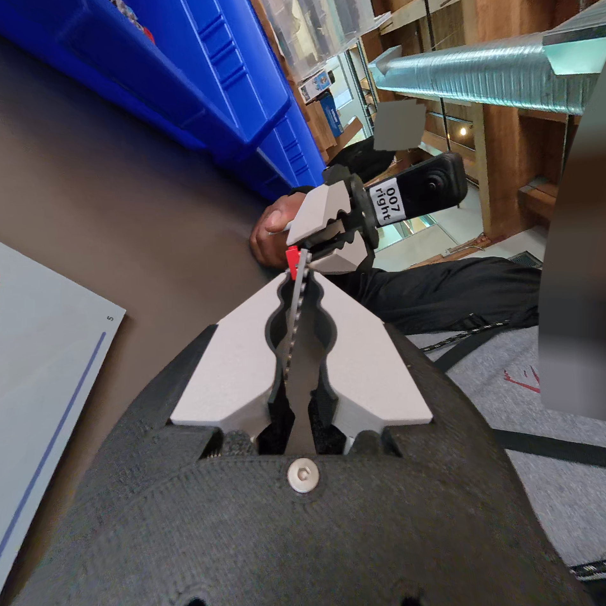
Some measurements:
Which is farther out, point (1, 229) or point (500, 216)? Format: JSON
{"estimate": "point (500, 216)"}
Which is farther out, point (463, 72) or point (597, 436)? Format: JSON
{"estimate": "point (463, 72)"}
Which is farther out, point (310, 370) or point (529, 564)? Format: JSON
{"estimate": "point (310, 370)"}
